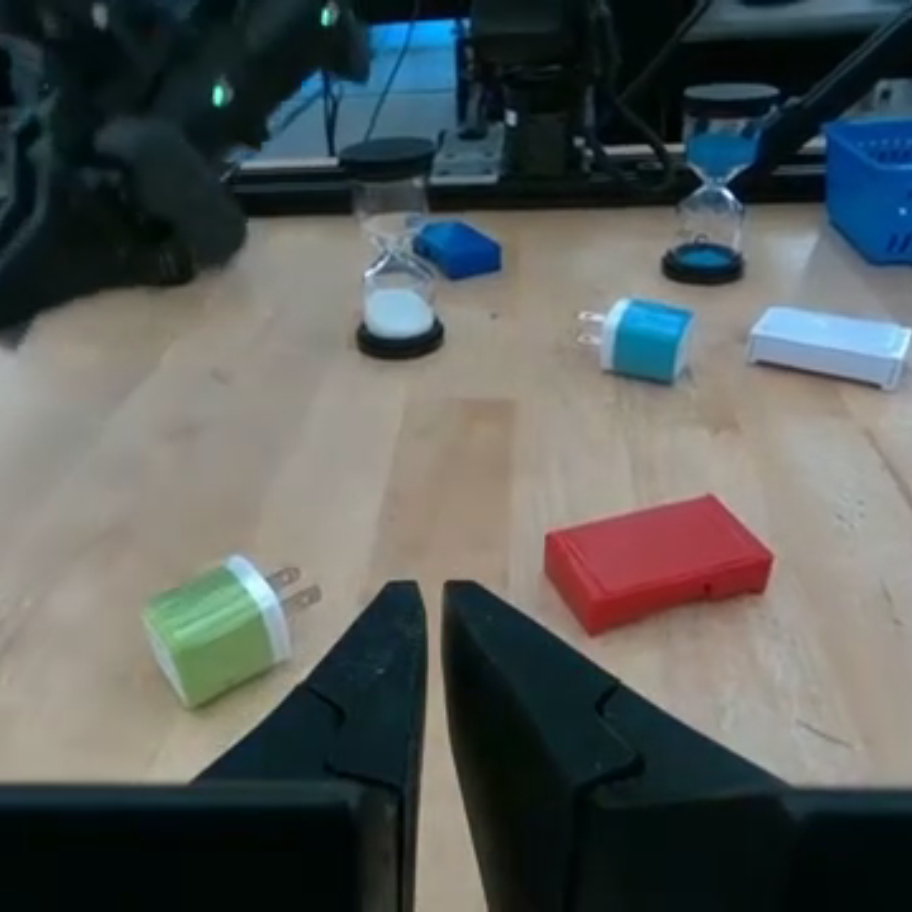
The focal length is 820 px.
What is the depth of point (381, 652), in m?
0.08
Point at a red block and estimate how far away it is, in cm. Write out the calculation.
Location: (659, 558)
Edge pixels: (554, 587), (755, 536)
Apparent size = sqrt((755 - 554)^2 + (587 - 536)^2) = 207 px
Real size ≈ 6.5 cm
Depth = focal length * real size / apparent size = 820 * 6.5 / 207 = 25.7 cm
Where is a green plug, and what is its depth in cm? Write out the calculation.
Location: (211, 629)
Edge pixels: (210, 571), (262, 672)
Apparent size = sqrt((262 - 210)^2 + (672 - 571)^2) = 114 px
Real size ≈ 3.3 cm
Depth = focal length * real size / apparent size = 820 * 3.3 / 114 = 23.7 cm
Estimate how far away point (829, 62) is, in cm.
82.1
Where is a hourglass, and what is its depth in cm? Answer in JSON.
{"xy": [399, 264], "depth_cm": 41.4}
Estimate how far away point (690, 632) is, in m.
0.25
